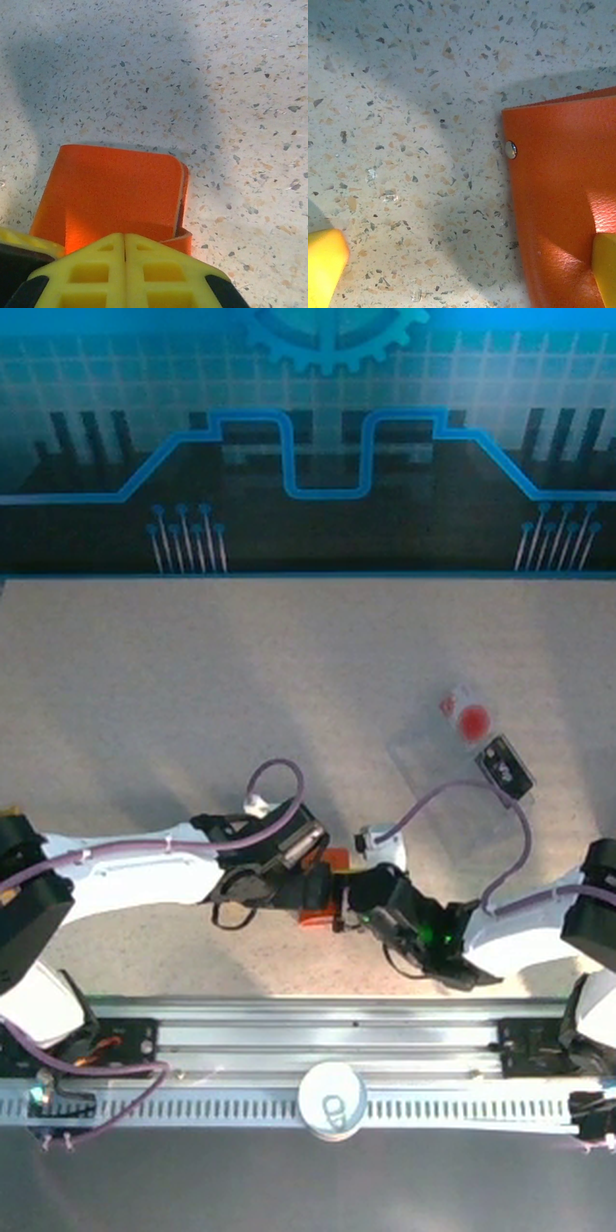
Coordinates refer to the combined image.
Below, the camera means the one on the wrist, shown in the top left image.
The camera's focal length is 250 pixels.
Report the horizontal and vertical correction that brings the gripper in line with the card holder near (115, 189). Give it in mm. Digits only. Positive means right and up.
(-5, +11)
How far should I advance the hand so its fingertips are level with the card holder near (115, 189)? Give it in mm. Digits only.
23
